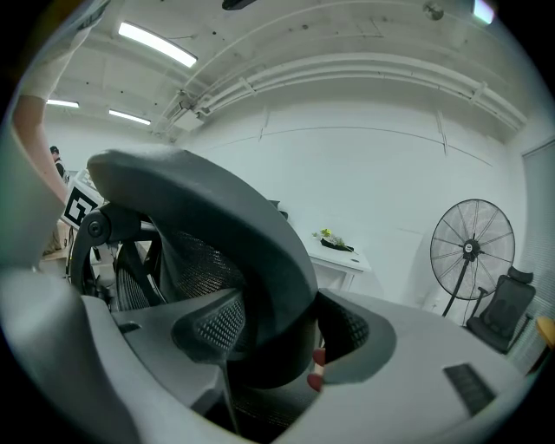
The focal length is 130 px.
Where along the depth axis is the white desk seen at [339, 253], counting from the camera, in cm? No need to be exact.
124 cm
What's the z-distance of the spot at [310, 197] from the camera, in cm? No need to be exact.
172 cm
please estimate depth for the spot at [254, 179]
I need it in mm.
2168 mm
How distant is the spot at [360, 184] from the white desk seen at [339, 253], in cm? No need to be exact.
89 cm
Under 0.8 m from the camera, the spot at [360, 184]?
no
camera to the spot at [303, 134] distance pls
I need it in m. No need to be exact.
1.82 m
